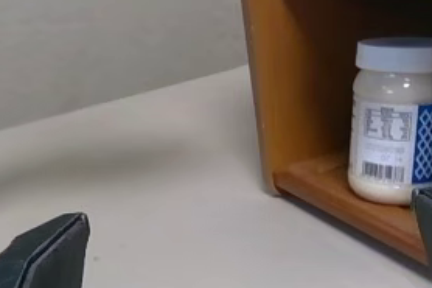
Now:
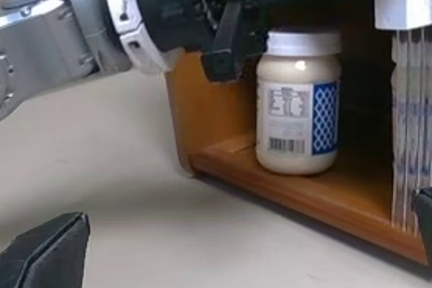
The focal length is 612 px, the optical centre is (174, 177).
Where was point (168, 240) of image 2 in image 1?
[243, 266]
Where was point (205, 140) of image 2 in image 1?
[292, 157]
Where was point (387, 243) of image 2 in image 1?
out of view
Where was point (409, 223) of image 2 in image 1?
out of view
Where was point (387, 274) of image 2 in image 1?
out of view
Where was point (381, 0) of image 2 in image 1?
out of view
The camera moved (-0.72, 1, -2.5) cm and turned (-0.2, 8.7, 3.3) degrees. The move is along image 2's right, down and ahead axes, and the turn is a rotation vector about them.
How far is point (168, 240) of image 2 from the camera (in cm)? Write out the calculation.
Same point in image 1: (243, 266)
Lens distortion: small
With the camera's turn undone = (243, 266) rotated by (0.2, -8.7, -3.3) degrees = (155, 262)
Disparity in y = 262 - 240 = 22 px
Pixels from centre = 262 - 177 = 85 px
Depth = (focal length * move down - pixels from centre * move ahead) / disparity = (612 * 1 - 85 * (-2.5)) / 22 = (612 - (-212.5)) / 22 = 824.5 / 22 = 37.5 cm
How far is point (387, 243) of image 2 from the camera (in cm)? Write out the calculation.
Same point in image 1: out of view, so can't triangulate
Estimated depth ≈ 32.0 cm
